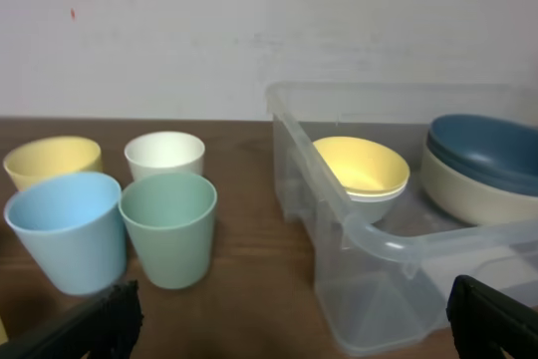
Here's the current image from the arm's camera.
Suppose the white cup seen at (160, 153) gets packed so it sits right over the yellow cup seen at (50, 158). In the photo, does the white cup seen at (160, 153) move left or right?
left
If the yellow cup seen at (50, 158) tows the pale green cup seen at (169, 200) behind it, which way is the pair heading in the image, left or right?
left
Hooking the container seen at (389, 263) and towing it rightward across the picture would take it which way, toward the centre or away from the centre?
away from the centre
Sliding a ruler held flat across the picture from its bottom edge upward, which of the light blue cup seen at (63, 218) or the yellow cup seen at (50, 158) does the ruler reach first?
the light blue cup
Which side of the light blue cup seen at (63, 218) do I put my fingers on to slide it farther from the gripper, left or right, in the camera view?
right
